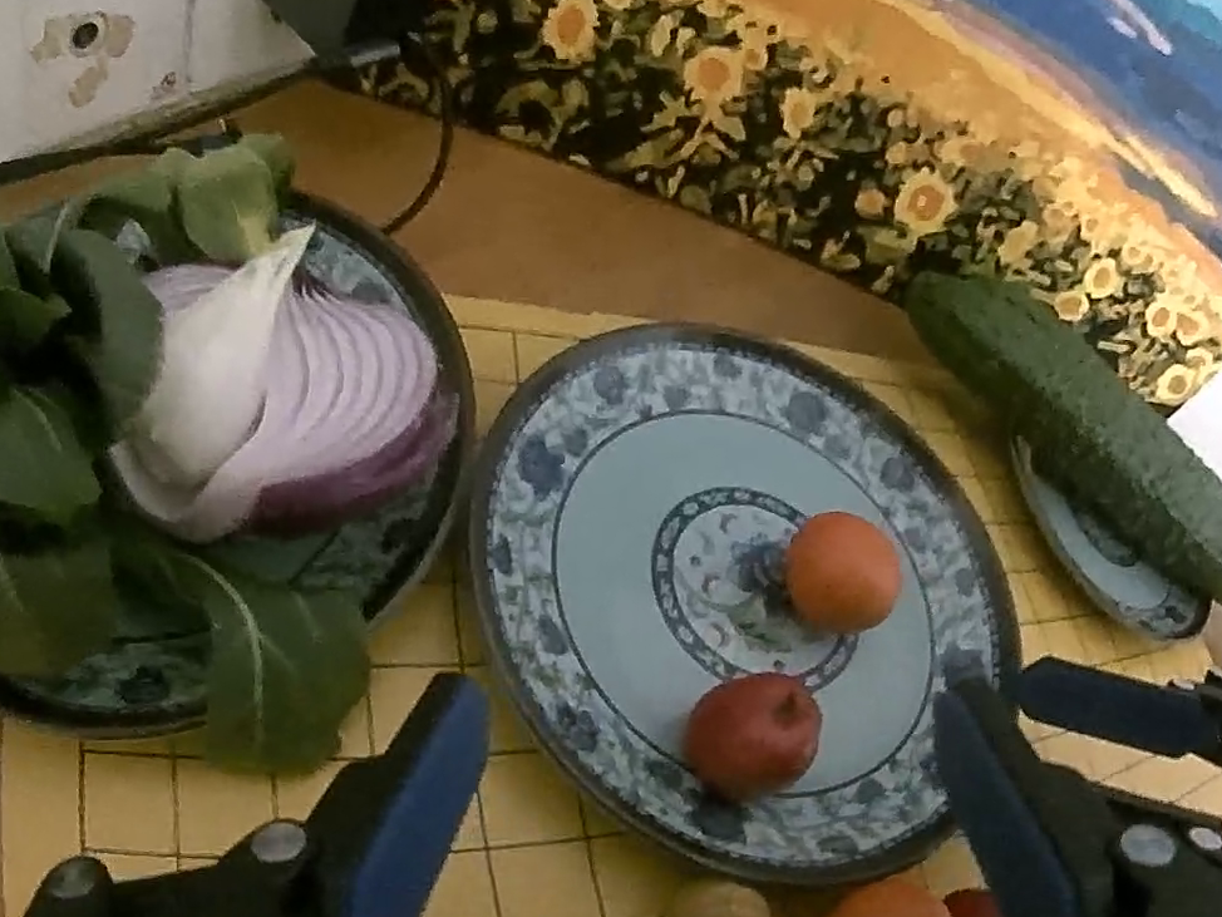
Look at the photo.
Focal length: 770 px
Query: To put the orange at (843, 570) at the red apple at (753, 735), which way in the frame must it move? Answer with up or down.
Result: down
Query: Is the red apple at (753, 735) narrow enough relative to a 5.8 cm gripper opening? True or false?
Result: True.
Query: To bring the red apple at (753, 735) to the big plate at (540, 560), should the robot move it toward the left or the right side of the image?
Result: left
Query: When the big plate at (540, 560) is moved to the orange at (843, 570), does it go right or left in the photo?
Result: right
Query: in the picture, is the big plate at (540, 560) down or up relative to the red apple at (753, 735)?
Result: up
